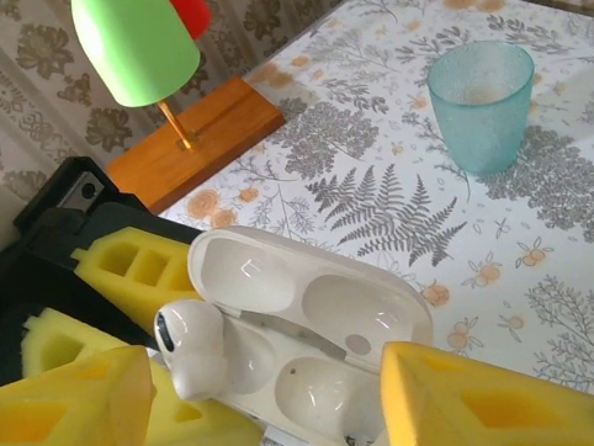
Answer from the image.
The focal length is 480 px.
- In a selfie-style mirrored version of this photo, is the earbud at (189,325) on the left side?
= no
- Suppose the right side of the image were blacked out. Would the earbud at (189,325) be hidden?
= no
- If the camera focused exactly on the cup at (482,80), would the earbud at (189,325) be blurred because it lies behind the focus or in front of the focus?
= in front of the focus
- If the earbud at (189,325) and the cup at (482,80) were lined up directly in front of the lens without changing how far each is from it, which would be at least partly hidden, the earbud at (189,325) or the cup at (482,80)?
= the cup
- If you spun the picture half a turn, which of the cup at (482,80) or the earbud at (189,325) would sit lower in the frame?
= the cup
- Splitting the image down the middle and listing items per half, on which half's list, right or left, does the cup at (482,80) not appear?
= left
